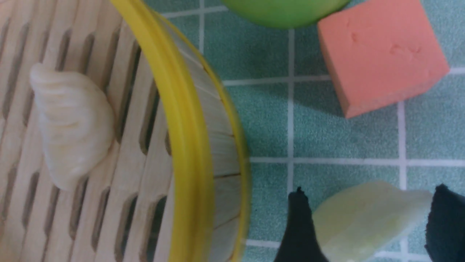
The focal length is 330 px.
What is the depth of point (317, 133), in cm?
17.3
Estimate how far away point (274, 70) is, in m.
0.182
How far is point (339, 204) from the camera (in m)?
0.145
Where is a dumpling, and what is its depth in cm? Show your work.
Position in the image: (76, 115)
Opposite edges: (39, 129), (113, 115)
Apparent size = √((113 − 39)² + (129 − 115)²) = 75 px
True size ≈ 3.7 cm
Distance = focal length × true size / apparent size = 330 × 3.7 / 75 = 16.3 cm
